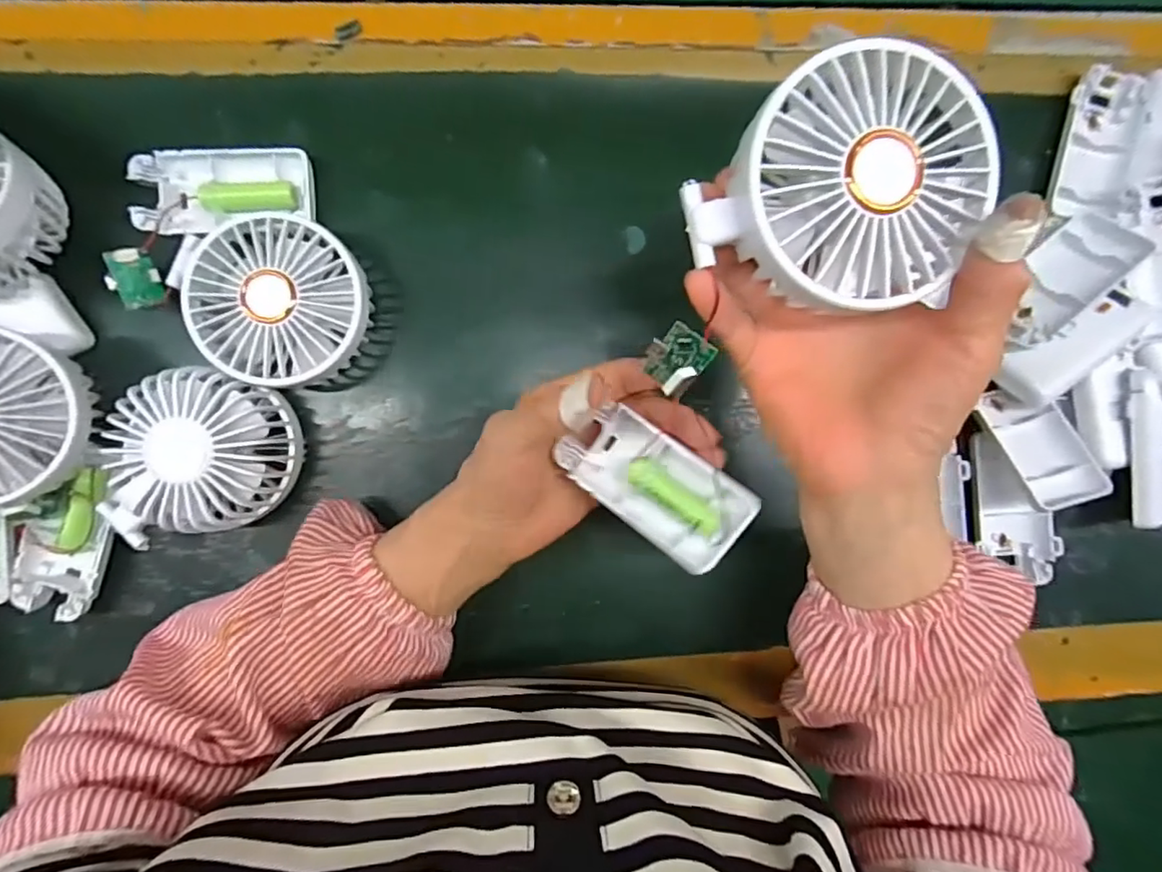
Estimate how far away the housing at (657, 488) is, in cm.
27.4
